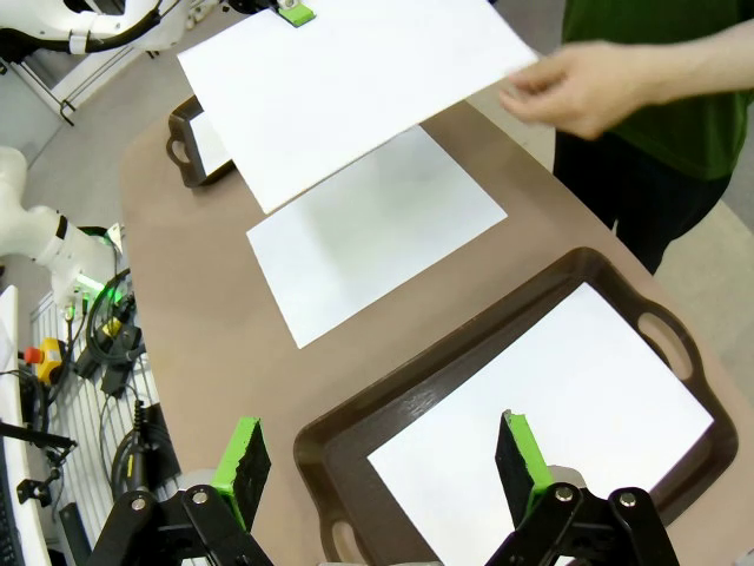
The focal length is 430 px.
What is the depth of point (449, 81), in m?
0.35
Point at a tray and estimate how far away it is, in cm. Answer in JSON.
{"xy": [333, 447], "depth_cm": 42.7}
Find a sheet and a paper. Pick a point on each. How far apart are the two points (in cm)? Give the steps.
Sheet: pixel (404, 206), depth ≈ 53.5 cm
Paper: pixel (610, 415), depth ≈ 36.4 cm
Difference across the image ≈ 30.2 cm
Depth difference = 53.5 - 36.4 = 17.1 cm
Distance = √(difference across the image² + depth difference²) = √(30.2² + 17.1²) = 34.7 cm
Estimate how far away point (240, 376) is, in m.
0.50
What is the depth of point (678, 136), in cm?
45.3
